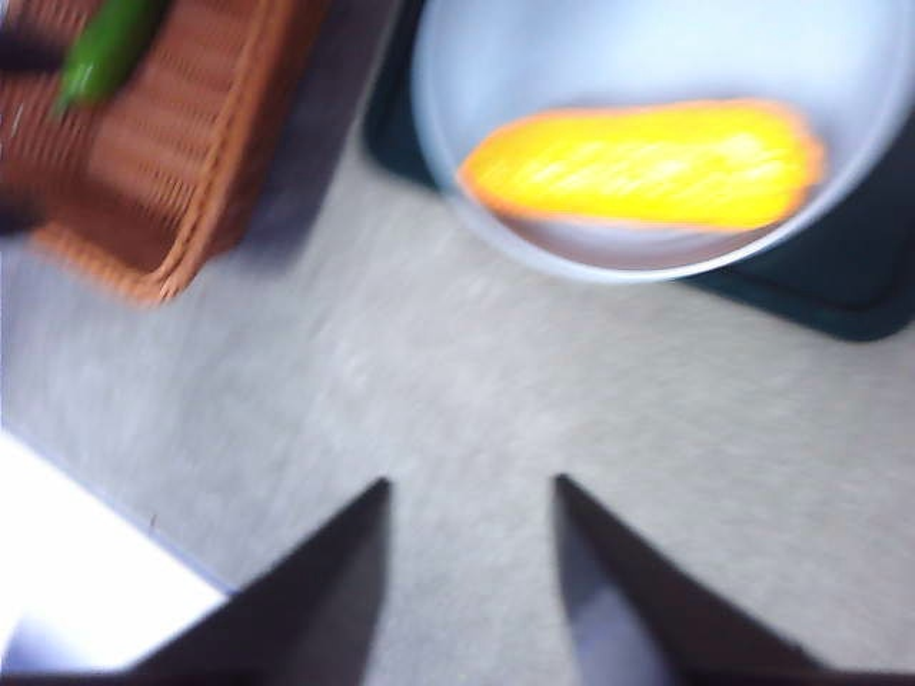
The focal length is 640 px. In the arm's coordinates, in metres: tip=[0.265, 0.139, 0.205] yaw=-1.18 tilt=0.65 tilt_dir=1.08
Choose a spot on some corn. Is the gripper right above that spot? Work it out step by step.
Corn: pixel (642, 163)
Where the gripper would land: (641, 452)
Error right in the picture ≈ 0.011 m
Error up in the picture ≈ 0.111 m
Picture right, in the arm's axes = (cos(yaw), sin(yaw)) = (cos(-1.18), sin(-1.18)) = (0.381, -0.925)
Picture up, in the arm's axes = (-sin(yaw), cos(yaw)) = (0.925, 0.381)
Move = error right × picture right + error up × picture up = 0.011 × (0.381, -0.925) + 0.111 × (0.925, 0.381) = (0.107, 0.032) m
Target = tip + move = (0.265, 0.139) + (0.107, 0.032) = (0.372, 0.171) m
Length of the move = √(0.107² + 0.032²) = 0.112 m
Lined up (within 0.02 m)? 0.112 ≥ 0.02, so no
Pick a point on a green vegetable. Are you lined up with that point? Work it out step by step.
Green vegetable: pixel (107, 52)
Where the gripper would land: (641, 452)
Error right in the picture ≈ -0.288 m
Error up in the picture ≈ 0.220 m
Picture right, in the arm's axes = (cos(yaw), sin(yaw)) = (cos(-1.18), sin(-1.18)) = (0.381, -0.925)
Picture up, in the arm's axes = (-sin(yaw), cos(yaw)) = (0.925, 0.381)
Move = error right × picture right + error up × picture up = -0.288 × (0.381, -0.925) + 0.220 × (0.925, 0.381) = (0.094, 0.350) m
Target = tip + move = (0.265, 0.139) + (0.094, 0.350) = (0.359, 0.489) m
Length of the move = √(0.094² + 0.350²) = 0.362 m
Lined up (within 0.02 m)? 0.362 ≥ 0.02, so no
